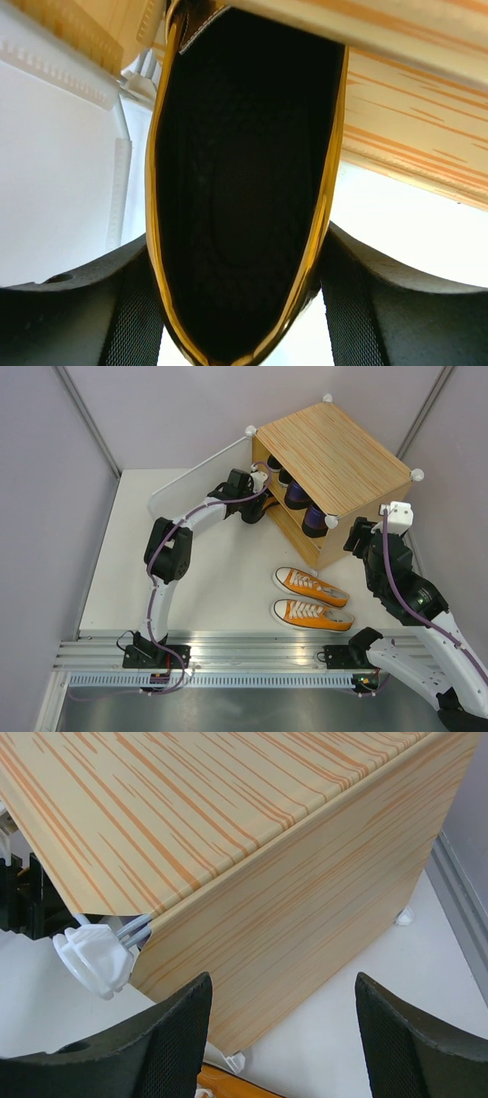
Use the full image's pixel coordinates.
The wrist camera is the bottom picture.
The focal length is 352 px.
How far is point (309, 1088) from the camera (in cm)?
41.2
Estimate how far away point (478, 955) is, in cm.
49.0
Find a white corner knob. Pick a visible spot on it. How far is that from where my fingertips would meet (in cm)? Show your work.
Where the fingertips would meet: pixel (280, 980), depth ≈ 14.9 cm
White corner knob: pixel (94, 959), depth ≈ 14.0 cm
Forward = object depth - fingertip depth = 14.0 - 14.9 = -0.9 cm
Right of the fingertips ≈ -7.5 cm
Down from the fingertips ≈ -0.9 cm
Straight-line distance = √(forward² + right² + down²) = √((-0.9)² + (-7.5)² + (-0.9)²) = 7.6 cm
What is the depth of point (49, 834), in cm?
19.0
